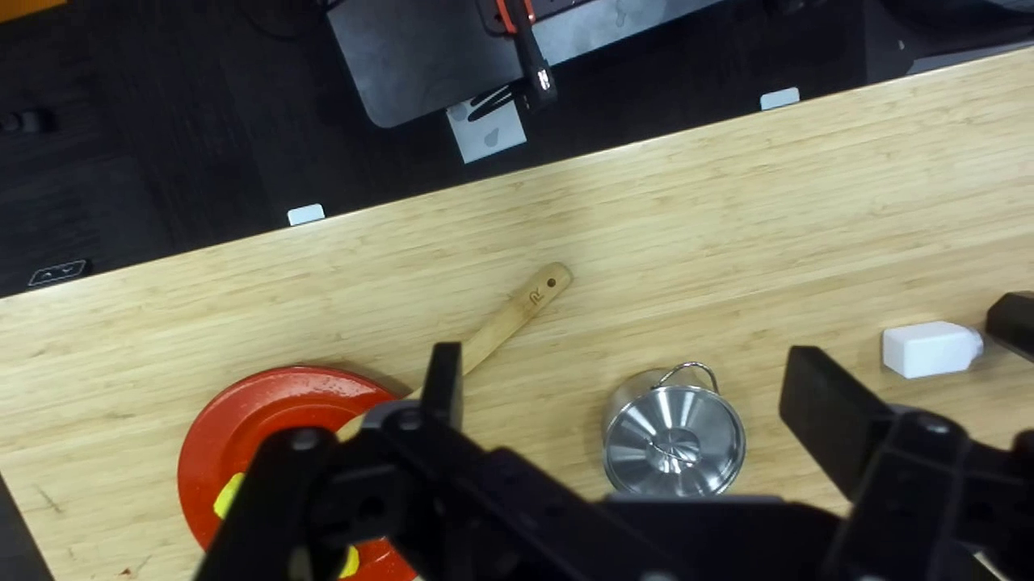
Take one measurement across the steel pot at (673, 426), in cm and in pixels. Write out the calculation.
Real span: about 11.9 cm
Edges: (603, 429), (743, 429)
Apparent span = 743 - 603 = 140 px
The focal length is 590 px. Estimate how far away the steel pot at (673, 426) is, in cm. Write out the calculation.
Depth = focal length * real span / apparent span = 590 * 11.9 / 140 = 50.1 cm
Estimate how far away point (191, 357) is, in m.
0.543
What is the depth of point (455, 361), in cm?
14.5
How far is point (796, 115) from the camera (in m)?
0.488
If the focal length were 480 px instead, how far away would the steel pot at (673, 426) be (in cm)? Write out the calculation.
Depth = focal length * real span / apparent span = 480 * 11.9 / 140 = 40.8 cm
